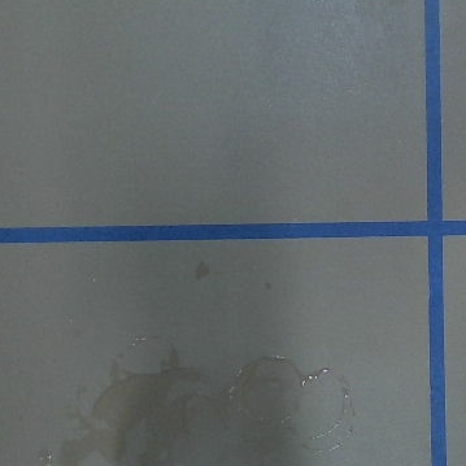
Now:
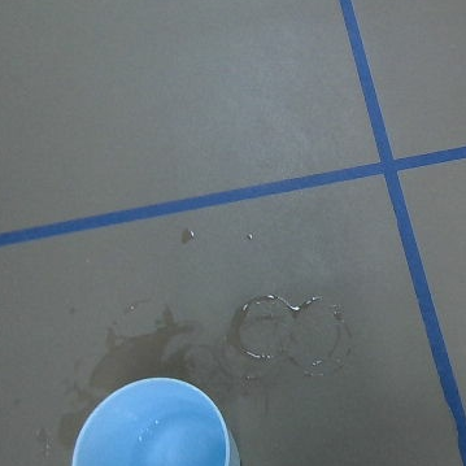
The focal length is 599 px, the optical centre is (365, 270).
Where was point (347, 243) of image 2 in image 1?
[371, 312]
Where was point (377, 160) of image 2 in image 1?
[424, 217]
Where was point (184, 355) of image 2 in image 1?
[187, 402]
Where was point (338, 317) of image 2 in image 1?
[346, 393]
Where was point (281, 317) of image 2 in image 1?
[288, 381]
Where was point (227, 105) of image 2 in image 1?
[266, 109]
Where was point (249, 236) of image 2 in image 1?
[269, 284]
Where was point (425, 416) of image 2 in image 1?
out of view
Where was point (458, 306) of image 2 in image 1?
out of view
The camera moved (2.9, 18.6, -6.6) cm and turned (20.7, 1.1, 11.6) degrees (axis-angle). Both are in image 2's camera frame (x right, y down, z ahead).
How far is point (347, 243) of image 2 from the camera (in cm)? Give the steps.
Same point in image 1: (371, 312)
Lens distortion: small
With the camera's turn undone = (371, 312) rotated by (-20.7, -1.1, -11.6) degrees = (392, 543)
Disparity in y = 543 - 243 = 300 px
Pixels from centre = 543 - 270 = 273 px
Depth = (focal length * move down - pixels from centre * move ahead) / disparity = (599 * 18.6 - 273 * (-6.6)) / 300 = (11141.4 - (-1801.8)) / 300 = 12943.2 / 300 = 43.1 cm
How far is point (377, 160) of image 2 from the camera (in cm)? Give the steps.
Same point in image 1: (424, 217)
Lens distortion: small
With the camera's turn undone = (424, 217) rotated by (-20.7, -1.1, -11.6) degrees = (424, 426)
Disparity in y = 426 - 160 = 266 px
Pixels from centre = 426 - 270 = 156 px
Depth = (focal length * move down - pixels from centre * move ahead) / disparity = (599 * 18.6 - 156 * (-6.6)) / 266 = (11141.4 - (-1029.6)) / 266 = 12171 / 266 = 45.8 cm
